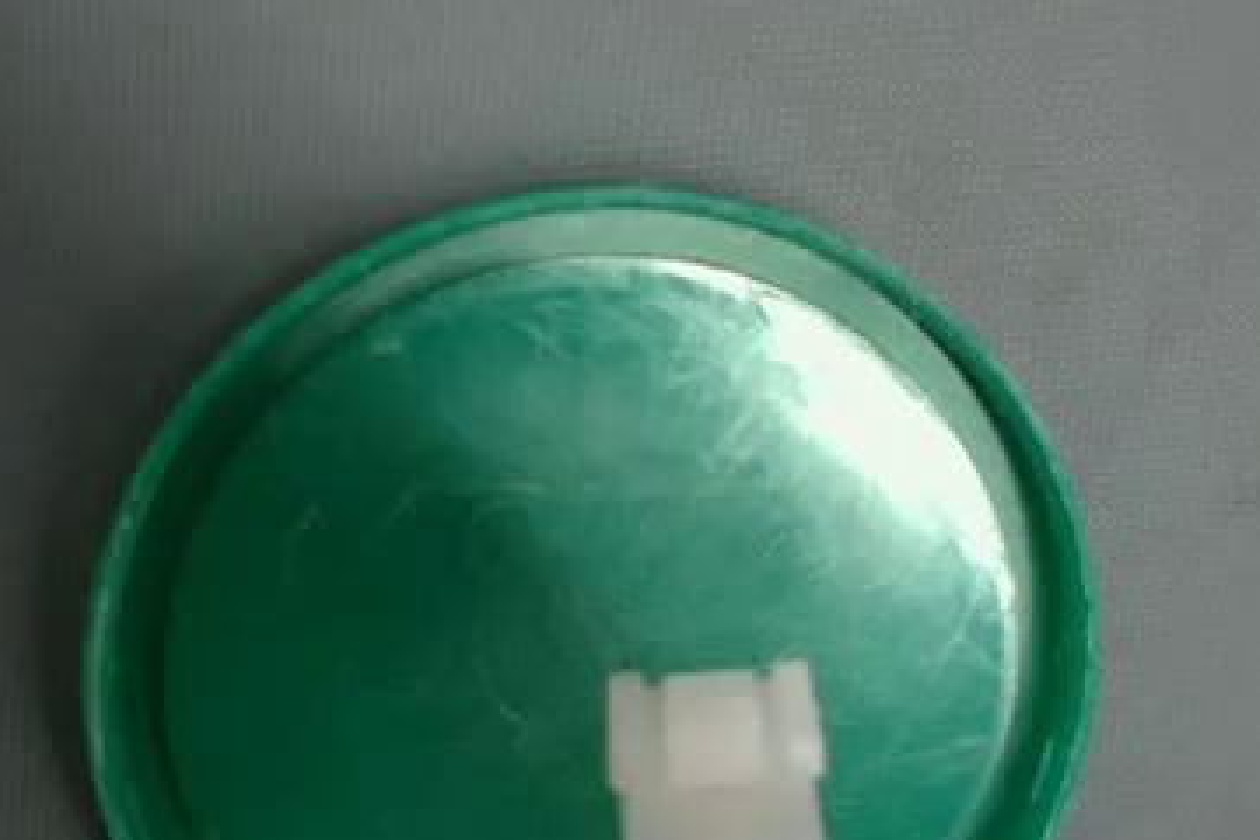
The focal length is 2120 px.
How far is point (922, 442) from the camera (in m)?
0.177
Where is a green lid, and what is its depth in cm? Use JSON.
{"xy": [568, 575], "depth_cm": 17.7}
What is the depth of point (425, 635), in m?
0.177
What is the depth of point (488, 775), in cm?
18.1
